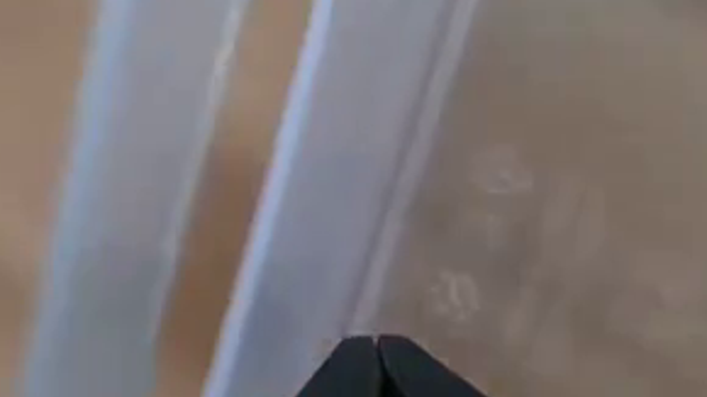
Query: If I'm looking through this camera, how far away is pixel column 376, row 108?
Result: It's 12.0 cm away.
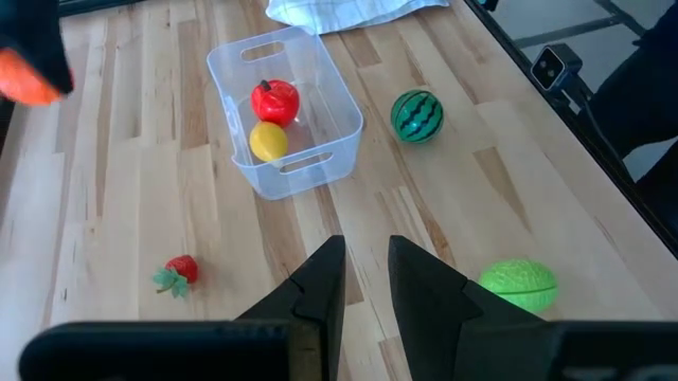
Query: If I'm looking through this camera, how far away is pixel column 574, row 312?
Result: It's 32.6 cm away.
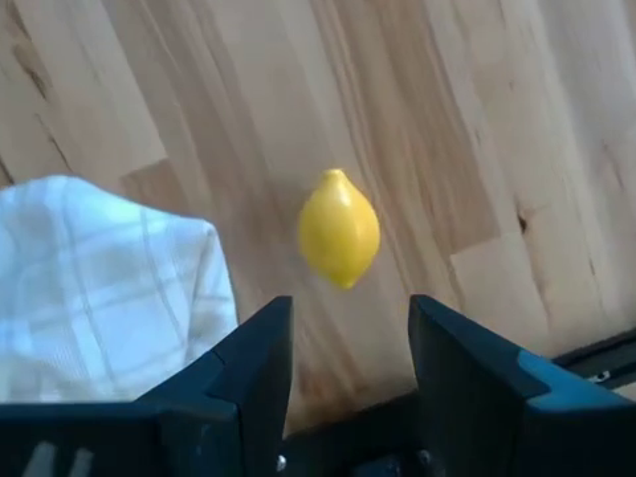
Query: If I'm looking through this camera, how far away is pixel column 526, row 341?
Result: It's 28.0 cm away.
